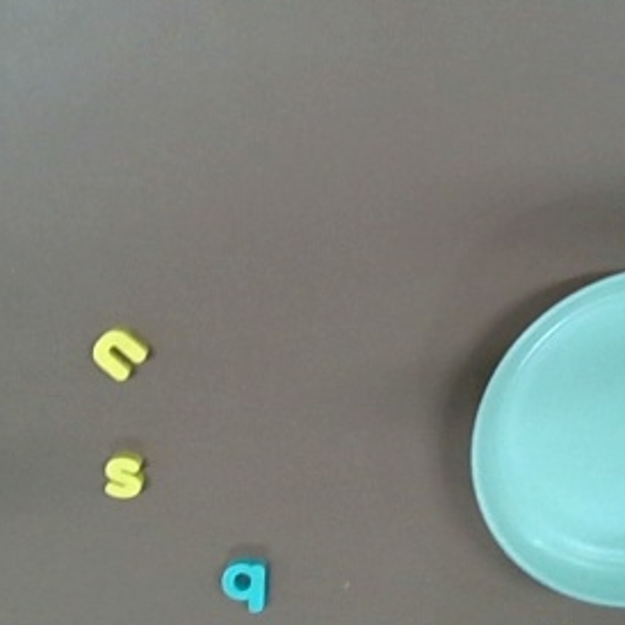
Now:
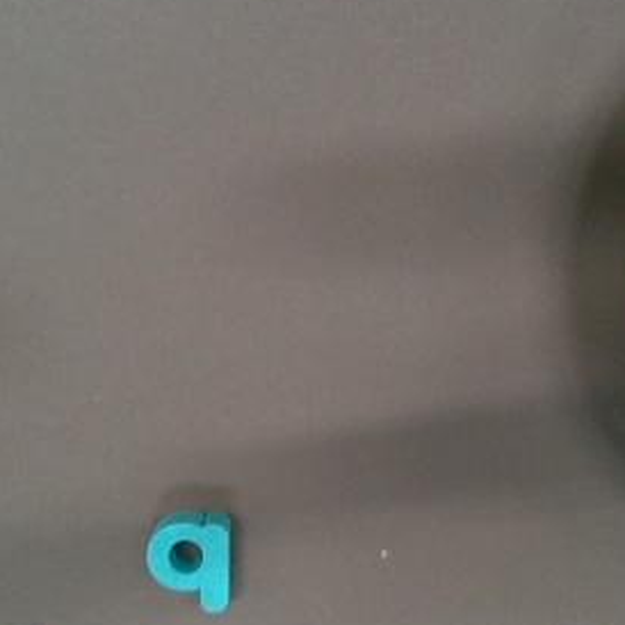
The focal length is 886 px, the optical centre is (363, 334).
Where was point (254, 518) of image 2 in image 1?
[278, 562]
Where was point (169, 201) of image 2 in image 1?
[243, 407]
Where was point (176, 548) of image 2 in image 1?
[237, 577]
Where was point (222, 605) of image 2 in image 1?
[260, 609]
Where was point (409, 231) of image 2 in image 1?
[359, 423]
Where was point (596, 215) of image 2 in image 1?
[452, 417]
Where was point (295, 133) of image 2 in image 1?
[304, 377]
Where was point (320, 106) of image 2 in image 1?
[317, 366]
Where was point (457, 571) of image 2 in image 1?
[385, 595]
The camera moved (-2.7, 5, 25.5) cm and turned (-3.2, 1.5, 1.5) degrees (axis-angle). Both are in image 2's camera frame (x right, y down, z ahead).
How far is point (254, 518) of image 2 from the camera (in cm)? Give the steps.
In image 1: (278, 562)
Lens distortion: small
Corrected for the turn = (278, 562) rotated by (3.2, -1.5, -1.5) degrees = (261, 513)
Disparity in x = 261 - 254 = 7 px, too small to triangulate
Depth by eye ≈ 27.1 cm
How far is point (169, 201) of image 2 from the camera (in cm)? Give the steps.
In image 1: (243, 407)
Lens distortion: small
Corrected for the turn = (243, 407) rotated by (3.2, -1.5, -1.5) degrees = (221, 361)
Disparity in y = 361 - 201 = 160 px
Pixels from centre = 361 - 334 = 27 px
Depth = (focal length * move down - pixels from centre * move ahead) / disparity = (886 * 5 - 27 * 25.5) / 160 = (4430 - 688.5) / 160 = 3741.5 / 160 = 23.4 cm
